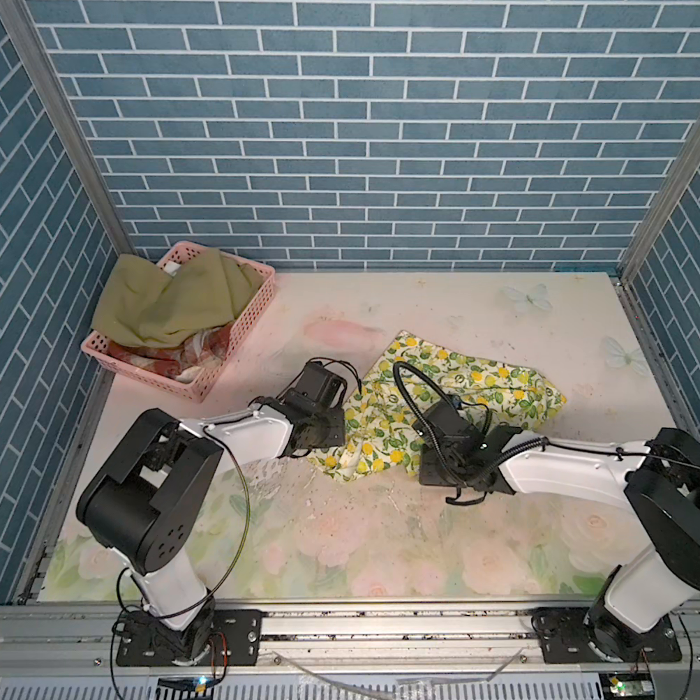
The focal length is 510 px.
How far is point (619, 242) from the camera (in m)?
1.217
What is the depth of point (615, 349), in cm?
110.5
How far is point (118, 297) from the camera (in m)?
1.054
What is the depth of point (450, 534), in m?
0.851
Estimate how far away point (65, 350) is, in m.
0.989
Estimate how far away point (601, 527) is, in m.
0.864
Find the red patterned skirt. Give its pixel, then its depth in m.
(204, 348), 0.930 m
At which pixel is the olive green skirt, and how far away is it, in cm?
(137, 303), 108.2 cm
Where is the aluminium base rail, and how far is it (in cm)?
(317, 669), 72.9 cm
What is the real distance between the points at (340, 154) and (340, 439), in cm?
55.8
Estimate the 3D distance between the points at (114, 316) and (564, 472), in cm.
86.5
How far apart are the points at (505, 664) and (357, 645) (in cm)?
21.3
